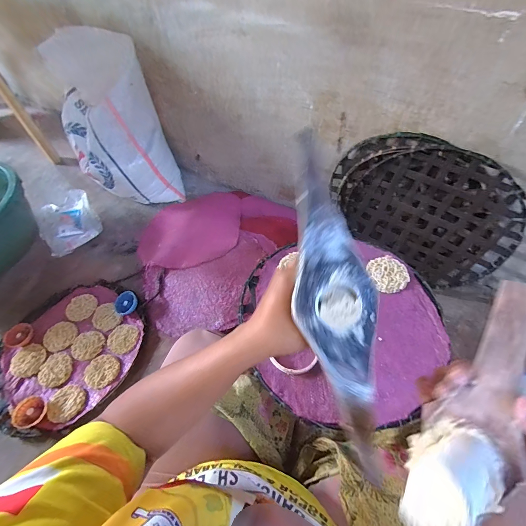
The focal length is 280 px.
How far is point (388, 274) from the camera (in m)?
0.550
